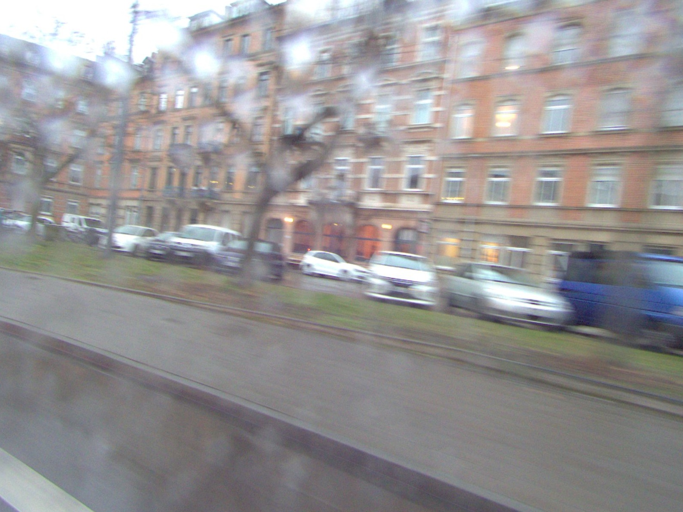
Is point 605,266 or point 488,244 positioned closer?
point 605,266

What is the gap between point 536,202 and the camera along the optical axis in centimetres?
2158

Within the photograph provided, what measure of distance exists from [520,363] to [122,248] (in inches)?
721

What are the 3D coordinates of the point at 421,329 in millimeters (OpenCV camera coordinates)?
(1425, 1269, 7557)

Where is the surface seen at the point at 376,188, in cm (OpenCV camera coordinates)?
(213, -399, 2630)

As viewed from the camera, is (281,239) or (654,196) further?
(281,239)

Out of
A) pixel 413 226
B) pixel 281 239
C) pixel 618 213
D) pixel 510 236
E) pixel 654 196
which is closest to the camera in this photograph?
pixel 654 196

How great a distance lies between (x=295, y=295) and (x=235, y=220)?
78.1ft

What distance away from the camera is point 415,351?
6.40m

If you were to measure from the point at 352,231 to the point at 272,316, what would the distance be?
1954 centimetres

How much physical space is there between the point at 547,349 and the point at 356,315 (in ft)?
11.0

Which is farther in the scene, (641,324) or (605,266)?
(605,266)

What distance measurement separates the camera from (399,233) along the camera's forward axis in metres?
25.5

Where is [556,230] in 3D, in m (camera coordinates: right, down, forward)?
(10.33, -1.17, 20.82)

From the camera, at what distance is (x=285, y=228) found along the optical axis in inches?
1178

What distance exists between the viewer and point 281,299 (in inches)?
369

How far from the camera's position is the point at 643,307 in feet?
27.4

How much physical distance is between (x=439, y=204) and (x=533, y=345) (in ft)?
57.2

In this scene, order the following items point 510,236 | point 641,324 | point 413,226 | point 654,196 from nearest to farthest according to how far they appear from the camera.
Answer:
point 654,196 → point 641,324 → point 510,236 → point 413,226

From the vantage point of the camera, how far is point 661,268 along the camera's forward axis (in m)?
9.86

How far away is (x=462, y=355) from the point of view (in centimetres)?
610

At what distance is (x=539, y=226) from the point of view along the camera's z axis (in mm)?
21193

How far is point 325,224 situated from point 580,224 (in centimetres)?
1465
